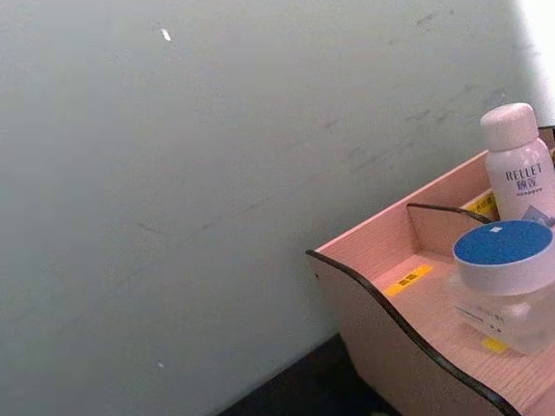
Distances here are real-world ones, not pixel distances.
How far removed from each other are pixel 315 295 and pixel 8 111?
1.139 feet

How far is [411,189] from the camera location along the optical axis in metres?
0.444

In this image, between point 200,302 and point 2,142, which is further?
point 200,302

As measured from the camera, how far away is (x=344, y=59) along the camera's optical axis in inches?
15.10

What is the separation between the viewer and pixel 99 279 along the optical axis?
36.3 cm

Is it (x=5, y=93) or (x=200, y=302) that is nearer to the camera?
(x=5, y=93)

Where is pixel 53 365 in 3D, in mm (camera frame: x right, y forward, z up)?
(-213, 370, -150)

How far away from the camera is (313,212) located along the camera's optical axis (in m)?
0.414

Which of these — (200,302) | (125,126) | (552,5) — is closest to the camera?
(125,126)

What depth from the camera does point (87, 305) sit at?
1.199 ft

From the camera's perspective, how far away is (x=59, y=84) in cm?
31.5

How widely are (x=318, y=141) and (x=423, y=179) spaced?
14.5 centimetres

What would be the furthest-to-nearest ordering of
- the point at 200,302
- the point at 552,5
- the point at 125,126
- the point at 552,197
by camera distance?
the point at 552,5 → the point at 200,302 → the point at 125,126 → the point at 552,197

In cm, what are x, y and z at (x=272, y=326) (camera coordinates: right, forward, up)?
(-0.5, 43.8, -13.5)

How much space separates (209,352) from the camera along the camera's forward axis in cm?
41.8

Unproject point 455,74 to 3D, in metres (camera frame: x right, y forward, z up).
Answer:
(0.205, 0.427, 0.154)

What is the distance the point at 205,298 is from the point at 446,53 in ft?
1.241

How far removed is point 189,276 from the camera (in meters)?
0.389

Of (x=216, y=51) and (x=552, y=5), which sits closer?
(x=216, y=51)

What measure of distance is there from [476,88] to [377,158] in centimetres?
15.3

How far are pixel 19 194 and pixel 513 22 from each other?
1.812ft

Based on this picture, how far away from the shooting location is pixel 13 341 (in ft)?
1.161

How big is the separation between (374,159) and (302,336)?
224 millimetres
